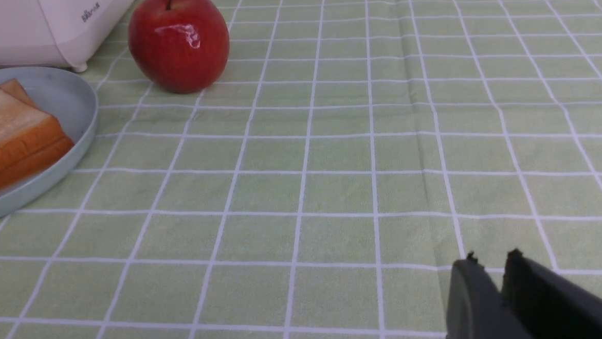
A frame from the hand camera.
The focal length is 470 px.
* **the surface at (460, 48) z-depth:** 43.8 centimeters
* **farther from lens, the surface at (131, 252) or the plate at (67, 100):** The plate at (67, 100)
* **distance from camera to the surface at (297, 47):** 46.0 centimeters
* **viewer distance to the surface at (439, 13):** 49.2 centimeters
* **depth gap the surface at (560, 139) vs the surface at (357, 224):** 4.6 centimeters
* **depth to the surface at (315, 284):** 25.6 centimeters
